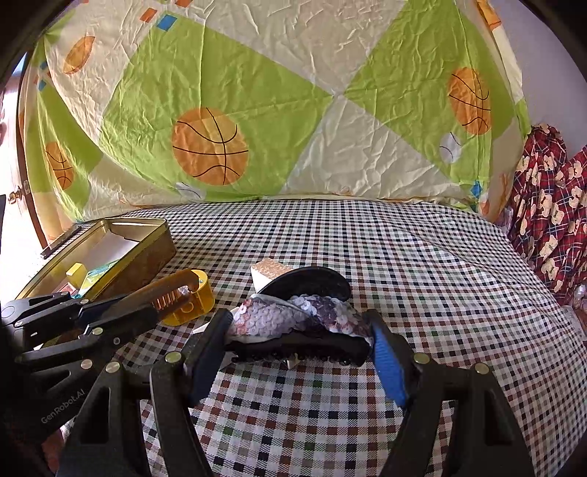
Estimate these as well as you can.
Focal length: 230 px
### Given point <244, 158> and the sequined hair clip seen at <297, 319>, return the one farther from the camera.
point <244, 158>

### What's the distance to point <302, 347> from the camera position, in mm?
93 millimetres

### Measure the sequined hair clip seen at <297, 319> to point <267, 382>, straight line. (Unit: mm)
85 millimetres

